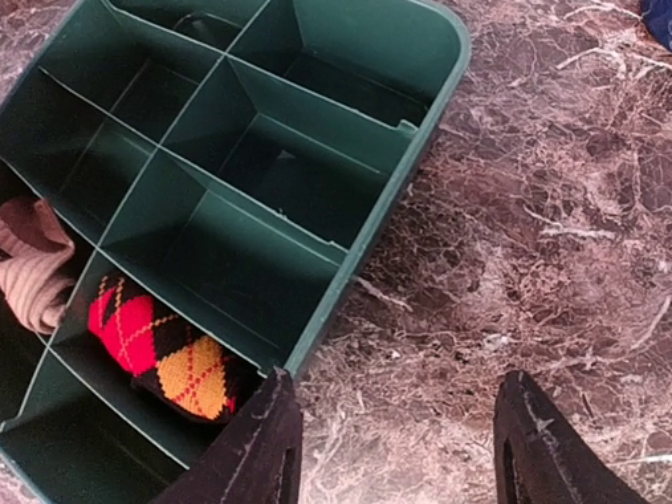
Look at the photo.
* **fingertip-to-green plastic tray located at 224,121 distance:** 8 inches
* **the tan-brown fabric sock located at 24,227 horizontal offset from tool tip:** 8 inches to the left
* **forward gap from the fingertips along the gripper's pointing direction to the tan-brown fabric sock located at 24,227:** 4 inches
